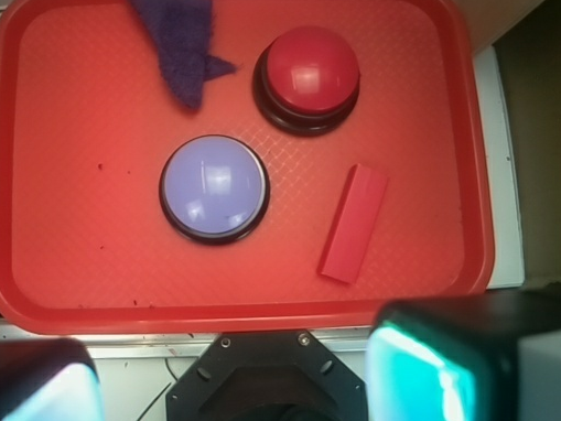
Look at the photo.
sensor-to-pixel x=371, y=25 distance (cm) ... 32.6
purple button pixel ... x=216, y=187
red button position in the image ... x=312, y=69
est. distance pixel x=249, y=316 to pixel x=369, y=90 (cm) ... 21.0
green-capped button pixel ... can't see any green-capped button
